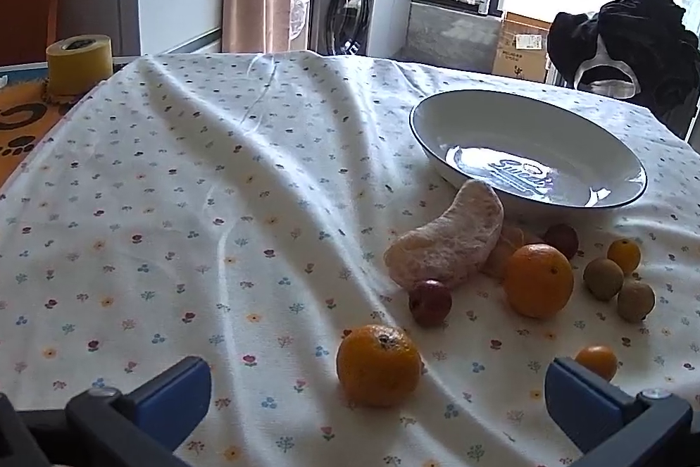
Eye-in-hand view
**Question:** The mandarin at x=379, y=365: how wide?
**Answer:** Something like 4.0 cm.

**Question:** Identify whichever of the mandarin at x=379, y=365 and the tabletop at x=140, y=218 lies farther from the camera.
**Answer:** The tabletop is farther.

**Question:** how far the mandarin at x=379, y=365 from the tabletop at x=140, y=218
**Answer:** The distance is about 20.6 cm.

